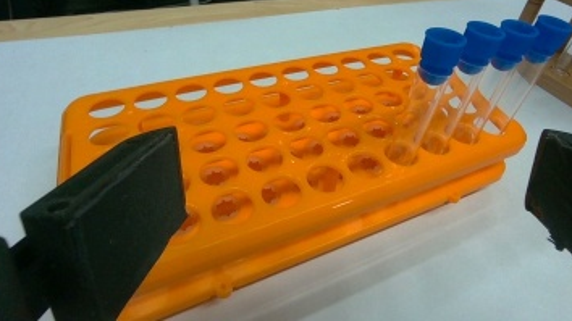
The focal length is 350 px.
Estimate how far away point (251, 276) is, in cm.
16.0
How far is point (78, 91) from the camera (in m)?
0.275
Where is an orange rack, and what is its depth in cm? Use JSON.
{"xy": [296, 187], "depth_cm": 16.4}
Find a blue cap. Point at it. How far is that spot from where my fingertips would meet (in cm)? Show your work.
Where the fingertips would meet: at (351, 151), depth ≈ 11.4 cm
Blue cap: at (443, 42), depth ≈ 13.3 cm
Ahead = object depth - fingertip depth = 13.3 - 11.4 = 1.9 cm
Right of the fingertips ≈ 3.7 cm
Down from the fingertips ≈ -4.0 cm
Total distance = √(ahead² + right² + down²) = √(1.9² + 3.7² + (-4.0)²) = 5.8 cm
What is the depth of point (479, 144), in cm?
19.7
